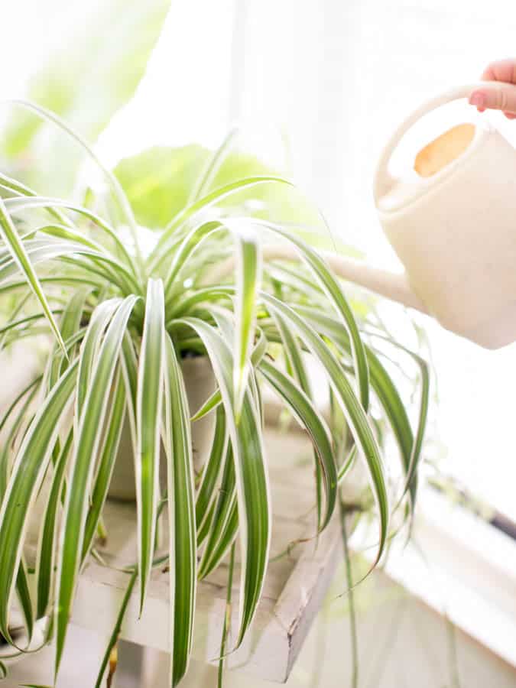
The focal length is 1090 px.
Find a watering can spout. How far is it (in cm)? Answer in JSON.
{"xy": [377, 280], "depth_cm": 91.6}
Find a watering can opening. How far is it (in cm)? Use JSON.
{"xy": [444, 150], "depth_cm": 86.8}
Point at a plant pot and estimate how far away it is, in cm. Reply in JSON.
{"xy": [199, 431], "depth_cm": 92.7}
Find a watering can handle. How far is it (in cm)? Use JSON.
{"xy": [405, 125], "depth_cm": 85.7}
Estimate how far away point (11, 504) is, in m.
0.73
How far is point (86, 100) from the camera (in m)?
1.03
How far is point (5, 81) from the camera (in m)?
1.16
